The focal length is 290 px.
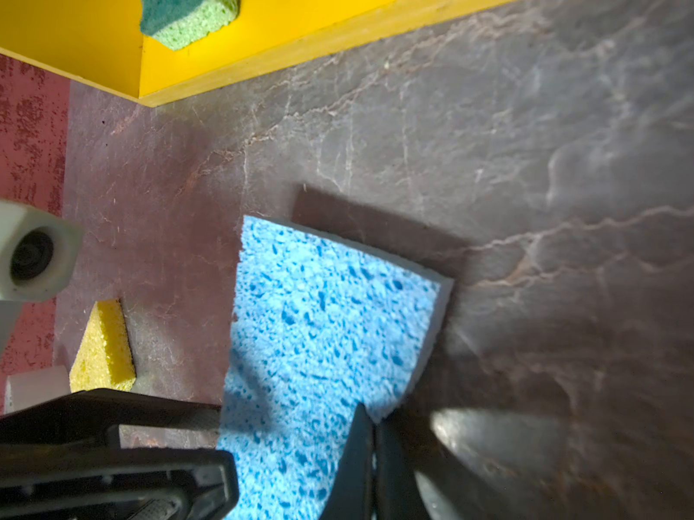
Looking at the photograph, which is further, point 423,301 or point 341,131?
point 341,131

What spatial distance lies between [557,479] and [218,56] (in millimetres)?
205

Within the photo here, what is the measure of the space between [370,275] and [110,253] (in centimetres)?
31.7

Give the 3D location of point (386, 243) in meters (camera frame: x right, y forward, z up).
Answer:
(0.014, 0.100, 0.005)

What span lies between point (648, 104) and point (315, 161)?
0.334ft

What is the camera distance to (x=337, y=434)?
0.309 feet

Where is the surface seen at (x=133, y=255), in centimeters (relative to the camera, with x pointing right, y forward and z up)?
(-17.7, 25.9, 0.4)

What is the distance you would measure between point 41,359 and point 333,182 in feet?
2.069

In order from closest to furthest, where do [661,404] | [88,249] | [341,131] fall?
1. [661,404]
2. [341,131]
3. [88,249]

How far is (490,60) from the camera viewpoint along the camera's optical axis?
3.10 inches

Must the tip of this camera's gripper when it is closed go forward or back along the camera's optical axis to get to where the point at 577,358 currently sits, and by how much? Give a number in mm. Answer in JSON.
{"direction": "back", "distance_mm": 29}

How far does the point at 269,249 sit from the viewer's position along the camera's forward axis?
10.8cm

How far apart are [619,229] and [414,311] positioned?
0.163ft

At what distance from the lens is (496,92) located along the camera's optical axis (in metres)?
0.078

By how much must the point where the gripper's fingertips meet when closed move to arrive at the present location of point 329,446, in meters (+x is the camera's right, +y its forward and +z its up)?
(-0.011, 0.000, -0.008)

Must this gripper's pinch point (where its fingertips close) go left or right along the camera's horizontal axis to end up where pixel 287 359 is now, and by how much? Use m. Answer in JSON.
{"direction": "left", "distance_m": 0.026}

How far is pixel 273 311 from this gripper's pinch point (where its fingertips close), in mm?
46

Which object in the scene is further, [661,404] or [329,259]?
[329,259]

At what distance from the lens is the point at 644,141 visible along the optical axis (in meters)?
0.058

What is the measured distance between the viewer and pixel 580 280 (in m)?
0.066

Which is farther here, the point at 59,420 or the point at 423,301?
the point at 59,420

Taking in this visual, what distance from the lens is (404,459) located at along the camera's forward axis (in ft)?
0.229

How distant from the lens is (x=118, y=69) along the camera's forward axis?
211 millimetres

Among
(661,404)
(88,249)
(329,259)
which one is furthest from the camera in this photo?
(88,249)

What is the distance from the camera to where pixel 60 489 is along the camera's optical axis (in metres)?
0.082

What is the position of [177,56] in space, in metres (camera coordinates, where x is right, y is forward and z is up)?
(-0.101, 0.180, 0.114)
